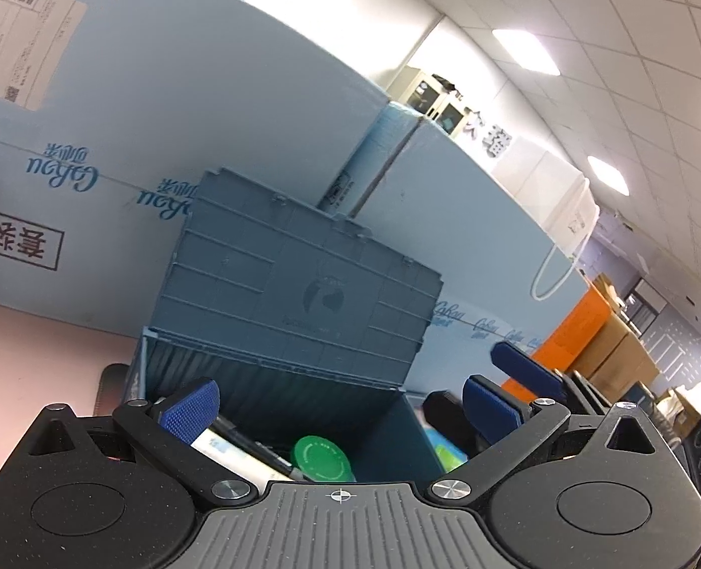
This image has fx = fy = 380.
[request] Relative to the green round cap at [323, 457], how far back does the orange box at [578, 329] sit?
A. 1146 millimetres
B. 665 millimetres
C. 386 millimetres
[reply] C
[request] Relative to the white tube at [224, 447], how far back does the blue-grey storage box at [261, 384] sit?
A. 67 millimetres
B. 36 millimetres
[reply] B
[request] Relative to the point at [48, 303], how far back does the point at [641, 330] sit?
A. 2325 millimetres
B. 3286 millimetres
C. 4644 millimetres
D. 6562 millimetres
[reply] C
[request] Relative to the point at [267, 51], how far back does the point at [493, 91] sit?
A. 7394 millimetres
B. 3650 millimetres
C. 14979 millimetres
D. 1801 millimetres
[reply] B
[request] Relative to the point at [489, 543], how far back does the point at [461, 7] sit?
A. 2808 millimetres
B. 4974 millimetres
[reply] A
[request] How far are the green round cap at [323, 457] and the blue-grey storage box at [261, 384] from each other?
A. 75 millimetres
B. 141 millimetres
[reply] A
